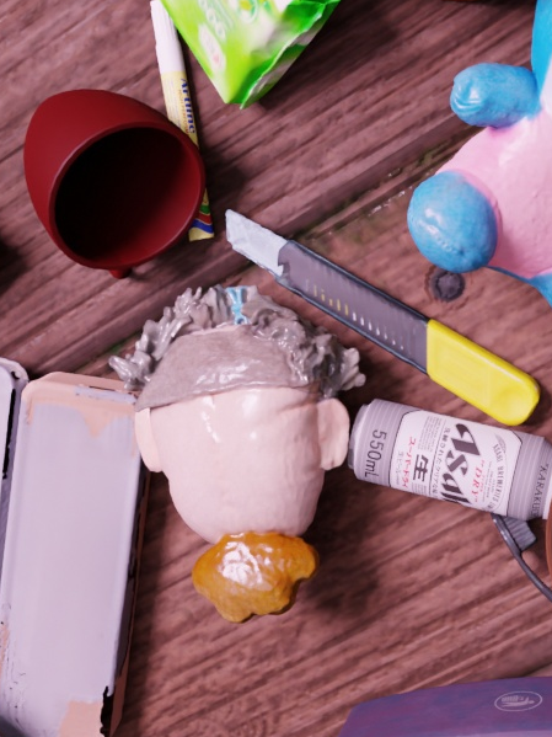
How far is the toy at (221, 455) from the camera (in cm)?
58.7
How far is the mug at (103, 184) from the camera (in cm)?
60.9
